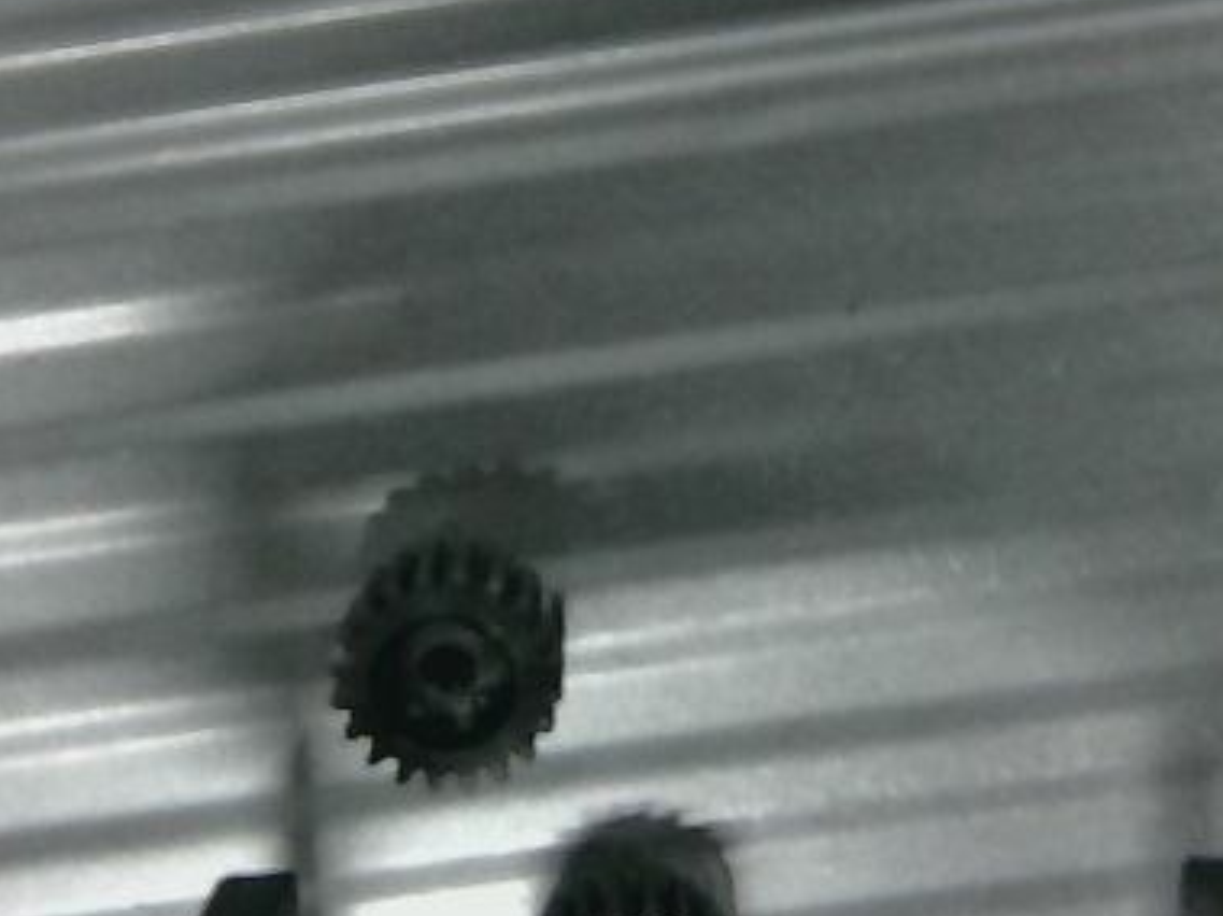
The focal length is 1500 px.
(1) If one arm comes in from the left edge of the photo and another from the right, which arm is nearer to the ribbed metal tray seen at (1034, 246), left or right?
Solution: Right
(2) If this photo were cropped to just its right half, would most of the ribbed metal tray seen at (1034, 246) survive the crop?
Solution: Yes
